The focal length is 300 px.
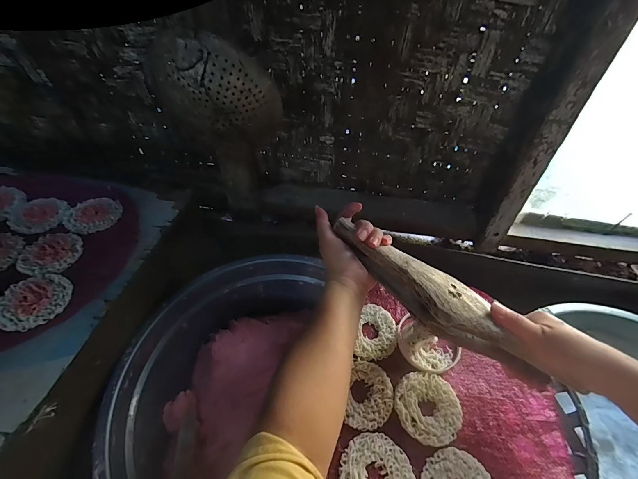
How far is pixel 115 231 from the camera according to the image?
0.469m

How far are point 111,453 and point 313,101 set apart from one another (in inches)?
24.27

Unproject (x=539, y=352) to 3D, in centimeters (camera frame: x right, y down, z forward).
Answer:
(22.9, 11.8, 31.6)

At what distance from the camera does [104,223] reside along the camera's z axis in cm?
47.6

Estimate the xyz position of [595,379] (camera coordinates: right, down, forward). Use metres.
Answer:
(0.266, 0.134, 0.293)

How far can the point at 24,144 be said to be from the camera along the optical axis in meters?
0.760

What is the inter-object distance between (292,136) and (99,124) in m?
0.452

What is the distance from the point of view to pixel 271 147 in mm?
686

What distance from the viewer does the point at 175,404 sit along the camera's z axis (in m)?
0.465

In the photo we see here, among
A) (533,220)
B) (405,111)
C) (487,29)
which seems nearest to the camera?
(487,29)

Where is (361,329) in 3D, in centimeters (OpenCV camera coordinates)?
(6.1, 13.0, 44.0)

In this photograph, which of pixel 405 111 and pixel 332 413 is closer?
pixel 332 413

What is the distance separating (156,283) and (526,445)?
1.725 feet

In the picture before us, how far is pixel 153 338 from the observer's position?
0.443 meters

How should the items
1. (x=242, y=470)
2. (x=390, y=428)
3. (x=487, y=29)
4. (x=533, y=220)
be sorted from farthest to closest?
1. (x=533, y=220)
2. (x=487, y=29)
3. (x=390, y=428)
4. (x=242, y=470)

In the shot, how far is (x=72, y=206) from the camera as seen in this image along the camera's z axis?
496mm

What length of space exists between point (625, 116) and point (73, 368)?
47.57 inches

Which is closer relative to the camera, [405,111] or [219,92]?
[219,92]

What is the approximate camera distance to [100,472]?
327 millimetres

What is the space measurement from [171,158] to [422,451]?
2.475 feet

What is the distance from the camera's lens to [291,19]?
1.642 feet
